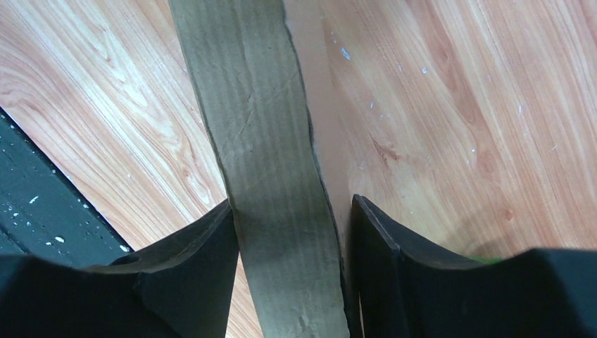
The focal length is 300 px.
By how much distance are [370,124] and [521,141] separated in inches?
4.35

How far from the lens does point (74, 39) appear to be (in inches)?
7.44

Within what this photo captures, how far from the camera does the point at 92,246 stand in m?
0.23

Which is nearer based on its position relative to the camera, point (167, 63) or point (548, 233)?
point (167, 63)

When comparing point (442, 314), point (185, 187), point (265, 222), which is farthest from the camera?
point (185, 187)

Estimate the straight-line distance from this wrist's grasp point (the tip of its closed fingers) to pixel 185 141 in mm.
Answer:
100

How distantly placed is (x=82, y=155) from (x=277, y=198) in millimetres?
170

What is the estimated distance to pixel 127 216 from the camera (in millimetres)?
226

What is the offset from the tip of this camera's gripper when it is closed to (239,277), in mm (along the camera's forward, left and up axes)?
(95, 40, -71)

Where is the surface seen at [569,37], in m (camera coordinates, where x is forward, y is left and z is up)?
(0.194, -0.178, 0.084)

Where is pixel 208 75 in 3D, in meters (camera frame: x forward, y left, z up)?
(0.107, 0.031, 0.033)

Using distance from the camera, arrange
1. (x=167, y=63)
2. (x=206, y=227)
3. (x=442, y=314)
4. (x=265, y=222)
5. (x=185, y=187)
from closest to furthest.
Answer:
(x=442, y=314), (x=206, y=227), (x=265, y=222), (x=167, y=63), (x=185, y=187)

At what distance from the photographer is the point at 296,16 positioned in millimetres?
102

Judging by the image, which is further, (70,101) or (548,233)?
(548,233)

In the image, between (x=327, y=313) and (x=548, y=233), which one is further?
(x=548, y=233)

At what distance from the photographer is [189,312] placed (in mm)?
77

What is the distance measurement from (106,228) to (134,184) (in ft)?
0.14

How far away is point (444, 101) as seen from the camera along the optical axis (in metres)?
0.20

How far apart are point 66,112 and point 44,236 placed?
0.10 meters

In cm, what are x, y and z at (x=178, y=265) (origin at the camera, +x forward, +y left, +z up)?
(7.0, 2.7, -2.3)

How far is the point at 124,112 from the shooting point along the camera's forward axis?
203 mm

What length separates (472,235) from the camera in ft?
0.78

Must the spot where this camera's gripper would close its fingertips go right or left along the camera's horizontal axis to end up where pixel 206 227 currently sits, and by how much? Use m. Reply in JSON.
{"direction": "left", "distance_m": 0.024}

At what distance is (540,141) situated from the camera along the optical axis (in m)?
0.21

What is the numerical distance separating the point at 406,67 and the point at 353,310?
5.98 inches

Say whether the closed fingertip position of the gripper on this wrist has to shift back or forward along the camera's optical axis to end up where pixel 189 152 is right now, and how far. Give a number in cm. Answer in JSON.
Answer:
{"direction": "forward", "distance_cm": 6.3}

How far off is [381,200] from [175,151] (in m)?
0.15
